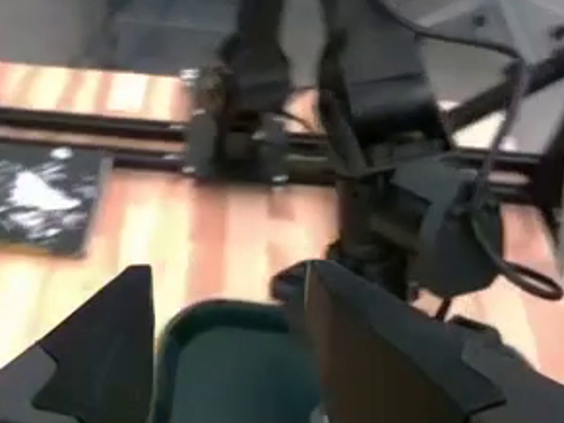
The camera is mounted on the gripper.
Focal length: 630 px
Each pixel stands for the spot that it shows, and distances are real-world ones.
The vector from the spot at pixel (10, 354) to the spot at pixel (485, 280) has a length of 416 mm.
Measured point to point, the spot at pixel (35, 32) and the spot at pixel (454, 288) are 2462 mm apart.
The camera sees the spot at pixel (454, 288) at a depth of 420 mm.
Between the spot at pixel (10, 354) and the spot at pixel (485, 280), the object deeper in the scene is the spot at pixel (10, 354).
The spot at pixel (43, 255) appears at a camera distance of 642 mm.
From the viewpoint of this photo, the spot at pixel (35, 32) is 2458 mm away.
